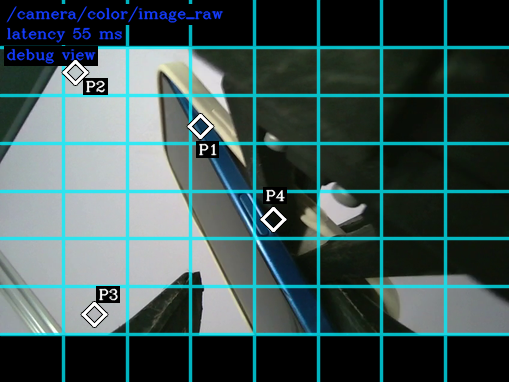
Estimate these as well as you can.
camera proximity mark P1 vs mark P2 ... mark P1
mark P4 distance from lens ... 87 mm
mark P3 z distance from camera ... 506 mm
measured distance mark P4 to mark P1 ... 50 mm
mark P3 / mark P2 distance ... 474 mm
